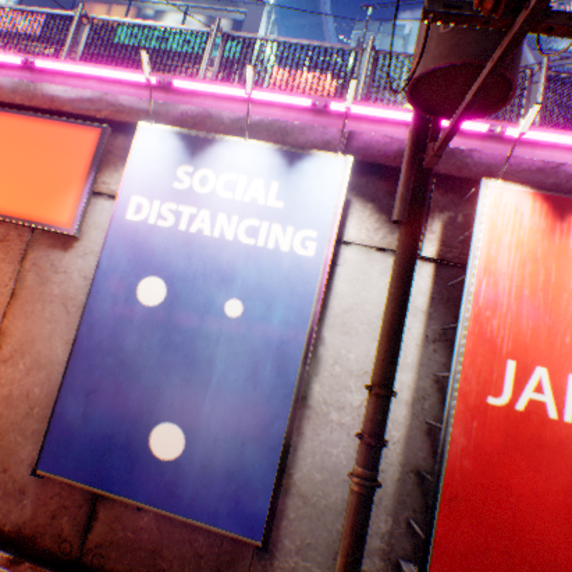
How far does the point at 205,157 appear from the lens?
212 inches

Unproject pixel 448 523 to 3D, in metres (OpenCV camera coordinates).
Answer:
(1.55, 2.33, 4.69)

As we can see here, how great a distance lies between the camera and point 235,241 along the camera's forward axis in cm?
520

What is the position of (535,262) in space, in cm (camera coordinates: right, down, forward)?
(261, -26, 515)

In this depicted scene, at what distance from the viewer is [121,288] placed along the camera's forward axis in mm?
5104

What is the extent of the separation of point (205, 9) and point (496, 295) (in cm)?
1960

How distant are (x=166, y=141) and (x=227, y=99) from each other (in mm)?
1667

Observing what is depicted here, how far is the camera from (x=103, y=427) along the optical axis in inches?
190

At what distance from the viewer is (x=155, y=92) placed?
6646mm

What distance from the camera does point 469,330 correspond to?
5.02m

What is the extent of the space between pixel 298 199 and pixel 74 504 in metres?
4.66

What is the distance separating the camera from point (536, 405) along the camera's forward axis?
4.89 m

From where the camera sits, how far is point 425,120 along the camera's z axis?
4.61 meters

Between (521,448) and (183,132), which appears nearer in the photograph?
(521,448)

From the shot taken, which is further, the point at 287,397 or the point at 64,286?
the point at 64,286

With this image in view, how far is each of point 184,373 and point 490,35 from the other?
4.14 meters

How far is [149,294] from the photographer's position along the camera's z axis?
509 centimetres

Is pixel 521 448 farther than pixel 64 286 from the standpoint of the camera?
No

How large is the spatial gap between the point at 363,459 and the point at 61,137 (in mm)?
5713

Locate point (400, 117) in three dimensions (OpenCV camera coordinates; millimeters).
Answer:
(1520, -2318, 6314)

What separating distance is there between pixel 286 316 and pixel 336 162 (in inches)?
76.0

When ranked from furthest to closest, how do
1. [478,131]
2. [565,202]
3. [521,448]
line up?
1. [478,131]
2. [565,202]
3. [521,448]

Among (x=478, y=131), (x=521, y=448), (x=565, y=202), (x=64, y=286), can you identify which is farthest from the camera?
(x=478, y=131)
